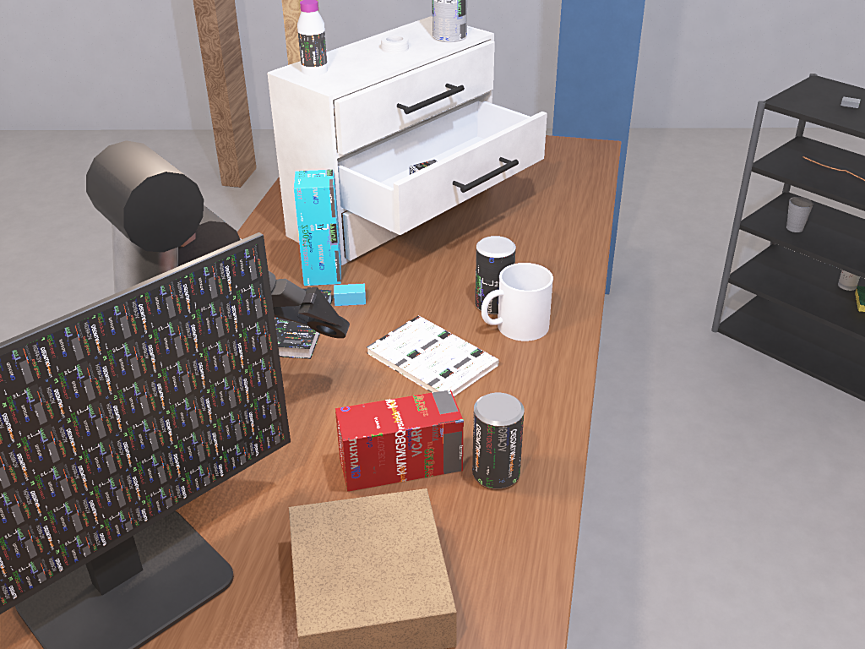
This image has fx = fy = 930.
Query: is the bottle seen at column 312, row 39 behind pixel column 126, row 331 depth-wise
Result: yes
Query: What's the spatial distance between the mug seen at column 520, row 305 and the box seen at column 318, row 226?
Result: around 0.38 meters
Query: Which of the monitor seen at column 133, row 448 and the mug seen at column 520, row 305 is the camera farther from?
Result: the mug
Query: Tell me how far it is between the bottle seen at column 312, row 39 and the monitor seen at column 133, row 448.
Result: around 0.84 meters
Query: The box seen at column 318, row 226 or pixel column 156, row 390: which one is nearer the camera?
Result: pixel column 156, row 390
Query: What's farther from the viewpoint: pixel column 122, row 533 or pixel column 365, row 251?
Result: pixel column 365, row 251
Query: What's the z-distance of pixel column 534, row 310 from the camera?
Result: around 1.51 meters
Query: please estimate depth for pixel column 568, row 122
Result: around 2.95 meters
